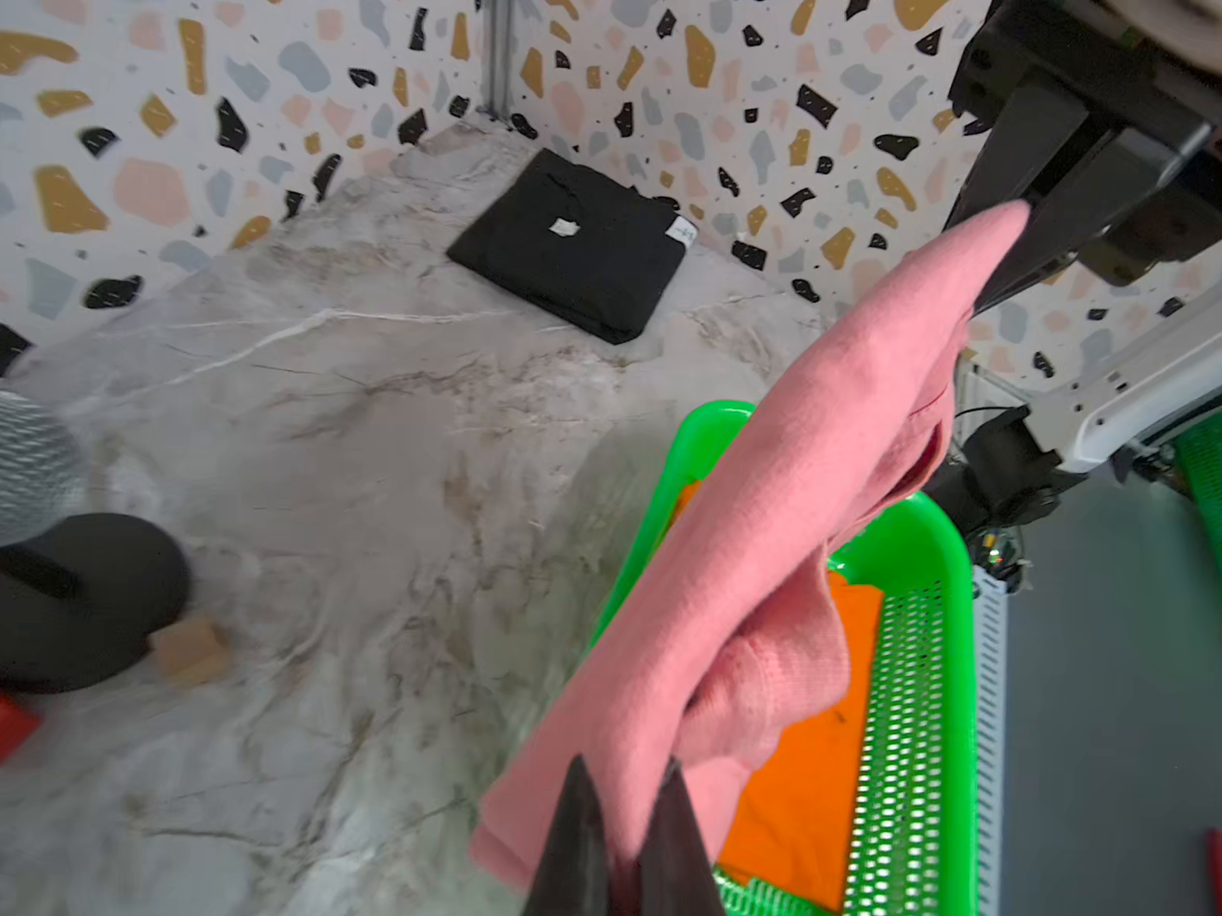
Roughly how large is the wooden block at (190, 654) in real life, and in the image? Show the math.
Physical size: about 3.8 cm
Edges: (177, 622), (202, 682)
Size in the image = sqrt((202 - 177)^2 + (682 - 622)^2) = 65 px
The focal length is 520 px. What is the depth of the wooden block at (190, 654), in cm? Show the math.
Distance = focal length * physical size / size in the image = 520 * 3.8 / 65 = 30.4 cm
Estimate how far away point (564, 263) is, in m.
0.61
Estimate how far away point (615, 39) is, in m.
0.68
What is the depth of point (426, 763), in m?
0.35
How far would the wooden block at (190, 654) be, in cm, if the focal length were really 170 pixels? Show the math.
Distance = focal length * physical size / size in the image = 170 * 3.8 / 65 = 9.9 cm
